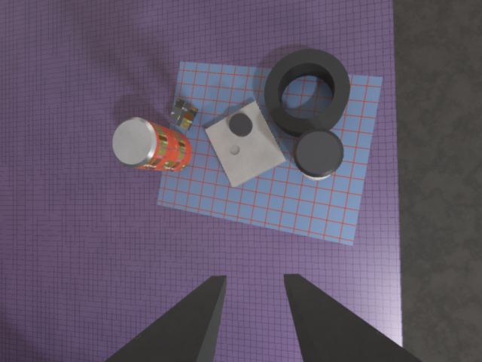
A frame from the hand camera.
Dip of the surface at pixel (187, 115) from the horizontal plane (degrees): 90
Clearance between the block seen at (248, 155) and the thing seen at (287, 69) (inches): 0.4
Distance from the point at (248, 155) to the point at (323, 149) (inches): 6.1
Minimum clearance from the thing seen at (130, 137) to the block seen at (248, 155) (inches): 1.4
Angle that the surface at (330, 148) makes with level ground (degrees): 0
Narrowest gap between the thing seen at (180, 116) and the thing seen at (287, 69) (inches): 4.6
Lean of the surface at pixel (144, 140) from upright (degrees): 90
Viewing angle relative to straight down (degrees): 14
